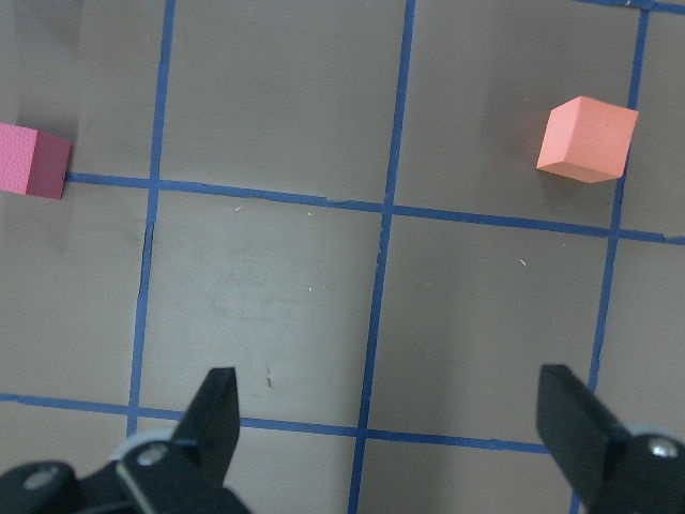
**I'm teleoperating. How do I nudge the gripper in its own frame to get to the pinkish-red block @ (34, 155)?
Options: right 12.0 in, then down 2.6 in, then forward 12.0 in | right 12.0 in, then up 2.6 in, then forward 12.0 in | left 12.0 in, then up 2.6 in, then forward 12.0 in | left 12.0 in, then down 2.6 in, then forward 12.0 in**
left 12.0 in, then up 2.6 in, then forward 12.0 in

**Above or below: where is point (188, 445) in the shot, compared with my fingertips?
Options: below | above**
below

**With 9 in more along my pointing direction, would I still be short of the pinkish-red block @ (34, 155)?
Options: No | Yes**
Yes

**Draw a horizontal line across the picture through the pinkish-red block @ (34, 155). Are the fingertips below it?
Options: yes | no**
yes

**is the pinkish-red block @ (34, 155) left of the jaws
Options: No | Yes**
Yes

